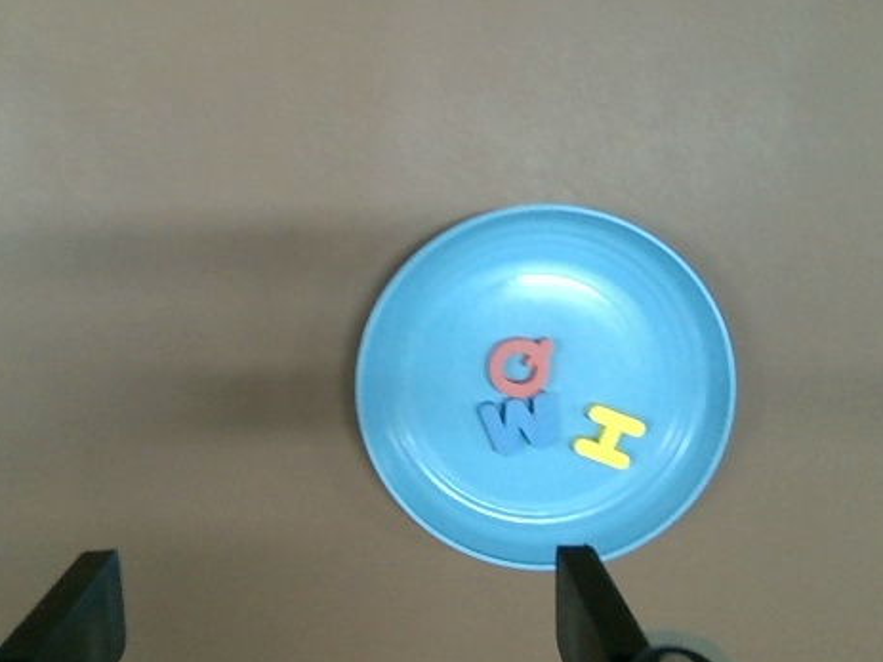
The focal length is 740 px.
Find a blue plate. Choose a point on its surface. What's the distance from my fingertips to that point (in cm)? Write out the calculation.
Where the fingertips would meet: at (340, 558), depth ~ 16.4 cm
Blue plate: at (548, 372), depth ~ 40.2 cm
Forward = object depth - fingertip depth = 40.2 - 16.4 = 23.8 cm
Right of the fingertips ~ 9.7 cm
Down from the fingertips ~ -1.4 cm
Straight-line distance = sqrt(forward**2 + right**2 + down**2) = sqrt(23.8**2 + 9.7**2 + (-1.4)**2) = 25.7 cm
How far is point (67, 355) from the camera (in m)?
0.432
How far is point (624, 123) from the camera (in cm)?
39.4
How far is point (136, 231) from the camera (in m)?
0.420
